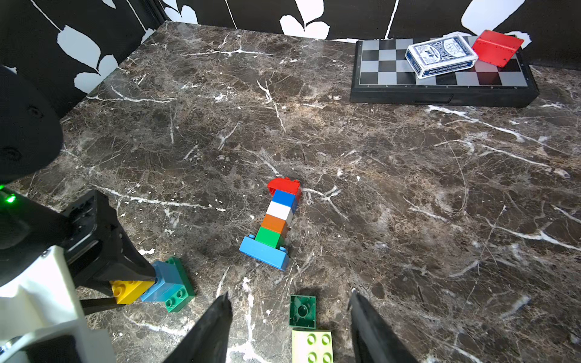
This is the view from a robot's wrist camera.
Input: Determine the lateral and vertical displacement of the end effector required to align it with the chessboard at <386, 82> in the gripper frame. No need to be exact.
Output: 18 cm to the right; 8 cm up.
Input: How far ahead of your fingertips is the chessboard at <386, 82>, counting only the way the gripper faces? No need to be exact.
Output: 35 cm.
